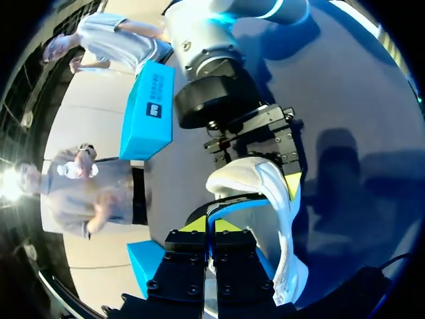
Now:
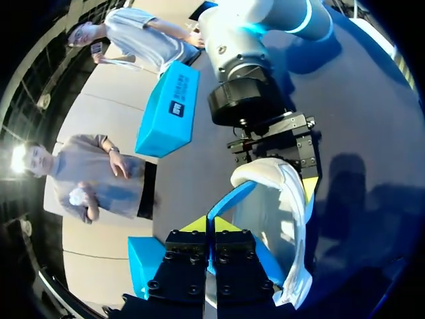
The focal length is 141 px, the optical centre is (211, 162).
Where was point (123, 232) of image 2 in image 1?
[122, 241]
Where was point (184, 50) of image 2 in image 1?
[157, 48]
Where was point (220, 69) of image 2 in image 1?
[186, 67]
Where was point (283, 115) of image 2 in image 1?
[257, 110]
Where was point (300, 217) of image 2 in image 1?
[283, 216]
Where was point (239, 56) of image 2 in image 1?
[204, 51]
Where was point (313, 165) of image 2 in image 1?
[294, 160]
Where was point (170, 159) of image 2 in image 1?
[156, 160]
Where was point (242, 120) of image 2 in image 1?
[211, 123]
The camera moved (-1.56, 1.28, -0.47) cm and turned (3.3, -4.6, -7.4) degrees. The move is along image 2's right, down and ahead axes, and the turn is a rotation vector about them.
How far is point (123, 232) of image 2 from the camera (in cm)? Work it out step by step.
Same point in image 1: (122, 241)
Lens distortion: too large to triangulate
Estimated depth ≈ 143.8 cm
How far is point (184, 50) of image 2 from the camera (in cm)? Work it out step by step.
Same point in image 1: (157, 48)
Lens distortion: too large to triangulate
Estimated depth ≈ 66.9 cm
